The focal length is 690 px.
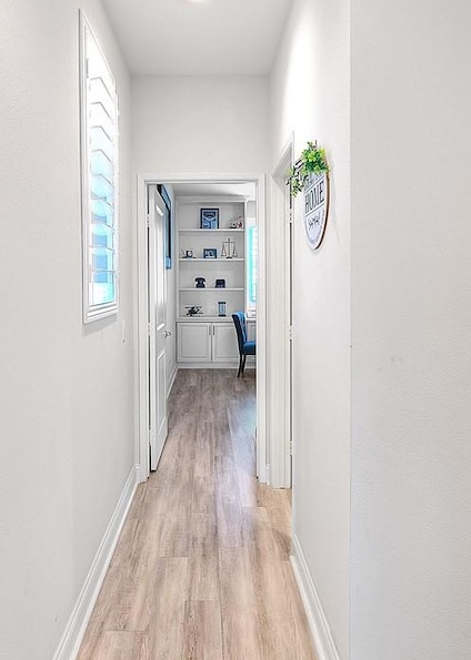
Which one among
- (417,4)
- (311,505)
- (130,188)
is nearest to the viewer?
(417,4)

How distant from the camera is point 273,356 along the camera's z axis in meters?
4.43

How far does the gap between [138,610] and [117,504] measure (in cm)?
93

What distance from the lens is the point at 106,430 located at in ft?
10.9

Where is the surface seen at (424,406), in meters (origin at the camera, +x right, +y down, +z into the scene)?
(0.54, 0.22, 1.94)

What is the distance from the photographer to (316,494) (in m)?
2.60

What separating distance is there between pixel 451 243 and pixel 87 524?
178cm

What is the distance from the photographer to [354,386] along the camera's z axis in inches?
76.4

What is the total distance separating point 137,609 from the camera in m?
2.78

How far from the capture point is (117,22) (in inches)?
143

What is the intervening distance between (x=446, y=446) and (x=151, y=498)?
8.81 ft

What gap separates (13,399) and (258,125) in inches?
128

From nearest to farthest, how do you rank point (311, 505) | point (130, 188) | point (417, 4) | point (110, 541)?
point (417, 4), point (311, 505), point (110, 541), point (130, 188)

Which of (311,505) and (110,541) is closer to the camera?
(311,505)

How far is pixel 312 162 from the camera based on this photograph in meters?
2.36

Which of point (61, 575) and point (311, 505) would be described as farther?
point (311, 505)

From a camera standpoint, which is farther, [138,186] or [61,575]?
[138,186]

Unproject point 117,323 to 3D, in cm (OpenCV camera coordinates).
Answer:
(-64, -3, 376)

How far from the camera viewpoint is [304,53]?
287cm

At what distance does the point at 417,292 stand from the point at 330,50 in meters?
0.88

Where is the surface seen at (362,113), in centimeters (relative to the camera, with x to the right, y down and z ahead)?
(35, -60, 193)

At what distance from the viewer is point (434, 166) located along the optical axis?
194 cm

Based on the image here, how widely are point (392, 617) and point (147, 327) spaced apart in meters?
3.02
